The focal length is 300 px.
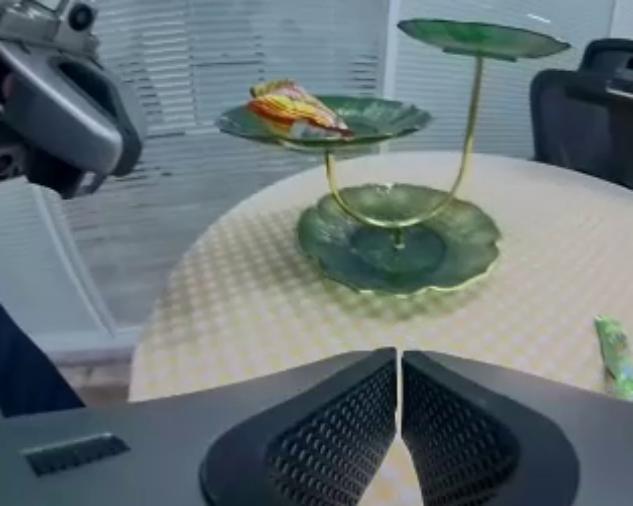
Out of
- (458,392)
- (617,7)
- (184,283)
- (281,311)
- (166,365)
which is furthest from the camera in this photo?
(617,7)

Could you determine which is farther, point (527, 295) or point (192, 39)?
point (192, 39)

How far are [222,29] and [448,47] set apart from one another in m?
0.723

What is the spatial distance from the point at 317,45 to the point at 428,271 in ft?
2.435

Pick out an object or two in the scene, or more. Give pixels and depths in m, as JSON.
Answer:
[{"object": "green packet", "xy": [617, 359], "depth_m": 0.186}]

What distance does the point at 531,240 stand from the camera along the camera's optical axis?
384 millimetres

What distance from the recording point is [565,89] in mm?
536

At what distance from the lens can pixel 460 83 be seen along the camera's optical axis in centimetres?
83.6

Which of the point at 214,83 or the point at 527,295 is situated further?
the point at 214,83

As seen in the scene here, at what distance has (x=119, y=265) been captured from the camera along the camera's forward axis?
104.9cm

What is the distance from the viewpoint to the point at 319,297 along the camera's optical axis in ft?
1.103

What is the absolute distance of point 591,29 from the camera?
2.366 feet

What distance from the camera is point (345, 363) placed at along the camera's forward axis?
0.346 feet

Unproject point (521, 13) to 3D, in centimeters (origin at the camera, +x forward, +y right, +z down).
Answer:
(69.1, 67.6, -83.5)

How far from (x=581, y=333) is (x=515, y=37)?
298 mm

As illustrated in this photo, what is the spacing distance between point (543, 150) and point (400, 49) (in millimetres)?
542

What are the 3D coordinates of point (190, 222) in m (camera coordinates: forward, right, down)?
(1.009, -0.415, -0.090)

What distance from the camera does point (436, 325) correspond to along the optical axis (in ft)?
0.939
